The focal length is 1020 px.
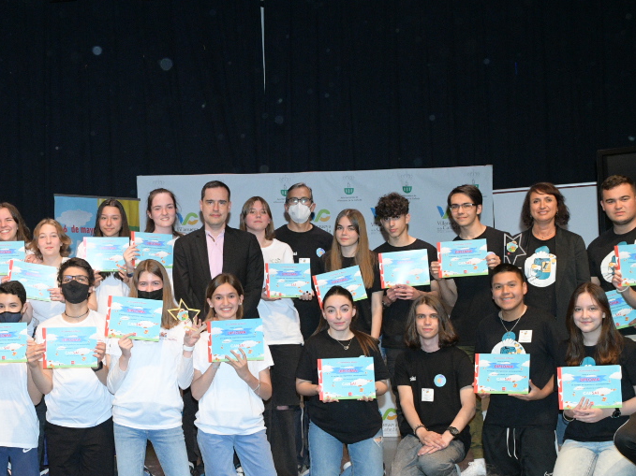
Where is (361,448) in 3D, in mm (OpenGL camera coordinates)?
(217, -1104, -5427)

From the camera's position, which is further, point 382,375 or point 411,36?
point 411,36

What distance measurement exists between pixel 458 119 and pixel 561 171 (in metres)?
1.00

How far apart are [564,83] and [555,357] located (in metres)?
4.52

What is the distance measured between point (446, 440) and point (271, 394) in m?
0.93

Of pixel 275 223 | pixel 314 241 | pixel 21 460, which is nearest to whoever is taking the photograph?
pixel 21 460

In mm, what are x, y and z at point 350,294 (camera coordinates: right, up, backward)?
(163, -298, -5498)

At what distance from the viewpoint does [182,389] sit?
5.41 m

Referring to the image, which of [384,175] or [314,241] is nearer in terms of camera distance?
[314,241]

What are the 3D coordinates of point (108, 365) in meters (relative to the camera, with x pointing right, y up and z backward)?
(-1.08, -0.66, -5.19)

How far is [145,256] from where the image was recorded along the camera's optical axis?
5761mm

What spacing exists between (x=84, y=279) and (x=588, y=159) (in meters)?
5.63

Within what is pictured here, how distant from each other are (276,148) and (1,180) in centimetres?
247

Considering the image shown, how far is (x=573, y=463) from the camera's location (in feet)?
17.0

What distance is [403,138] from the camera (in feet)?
30.4

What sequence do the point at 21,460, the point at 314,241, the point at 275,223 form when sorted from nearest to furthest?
the point at 21,460 → the point at 314,241 → the point at 275,223

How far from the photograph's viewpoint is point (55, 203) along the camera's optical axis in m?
8.62

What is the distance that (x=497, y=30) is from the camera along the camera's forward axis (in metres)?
9.41

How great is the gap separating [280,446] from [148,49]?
181 inches

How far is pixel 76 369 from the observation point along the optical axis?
17.1ft

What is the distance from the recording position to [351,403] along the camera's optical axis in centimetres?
539

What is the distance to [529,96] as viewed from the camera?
9.40 meters
